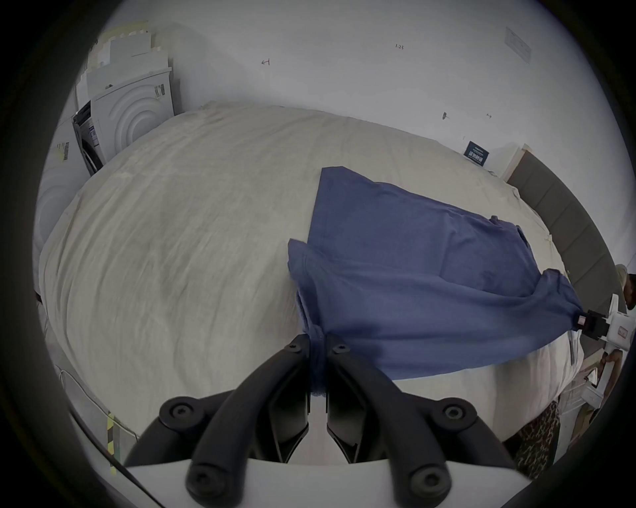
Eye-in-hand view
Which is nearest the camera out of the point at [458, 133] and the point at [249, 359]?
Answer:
the point at [249, 359]
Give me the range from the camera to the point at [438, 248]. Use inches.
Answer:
9.2 in
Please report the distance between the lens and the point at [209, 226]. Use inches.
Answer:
9.0 in
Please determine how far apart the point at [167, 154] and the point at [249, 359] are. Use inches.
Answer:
21.1 in
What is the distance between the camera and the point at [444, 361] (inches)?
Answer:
5.9 in
